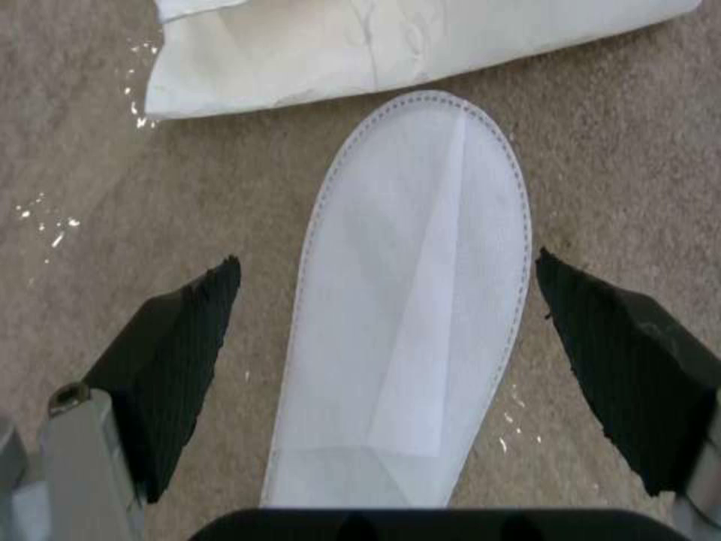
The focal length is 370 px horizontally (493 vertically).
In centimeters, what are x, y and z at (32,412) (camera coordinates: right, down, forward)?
(-20.1, 6.5, 22.1)

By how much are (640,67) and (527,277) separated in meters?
0.088

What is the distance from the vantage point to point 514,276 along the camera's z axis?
0.171 m

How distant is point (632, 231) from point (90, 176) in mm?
288

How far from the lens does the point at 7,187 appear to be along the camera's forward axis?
0.707ft

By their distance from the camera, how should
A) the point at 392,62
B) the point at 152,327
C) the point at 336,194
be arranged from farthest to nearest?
the point at 336,194
the point at 392,62
the point at 152,327

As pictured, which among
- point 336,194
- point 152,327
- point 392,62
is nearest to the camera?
point 152,327

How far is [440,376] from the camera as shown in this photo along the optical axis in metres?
0.177

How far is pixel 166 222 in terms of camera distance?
203mm

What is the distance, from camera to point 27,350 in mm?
219

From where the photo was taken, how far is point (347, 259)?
181 millimetres

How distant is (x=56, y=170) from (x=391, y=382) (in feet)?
0.699

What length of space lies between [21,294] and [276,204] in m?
0.166

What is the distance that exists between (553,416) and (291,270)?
14.5 centimetres

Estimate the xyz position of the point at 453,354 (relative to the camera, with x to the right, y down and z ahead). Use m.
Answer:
(0.044, 0.030, 0.176)

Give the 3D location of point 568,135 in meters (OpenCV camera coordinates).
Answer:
(0.098, -0.048, 0.173)

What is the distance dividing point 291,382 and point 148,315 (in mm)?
114

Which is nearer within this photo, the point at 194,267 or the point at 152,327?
the point at 152,327

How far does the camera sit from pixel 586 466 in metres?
0.179

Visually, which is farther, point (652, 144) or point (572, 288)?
point (652, 144)

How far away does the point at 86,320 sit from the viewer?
0.699ft

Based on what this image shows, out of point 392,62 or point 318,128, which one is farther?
point 318,128

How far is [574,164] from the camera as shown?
0.569 feet
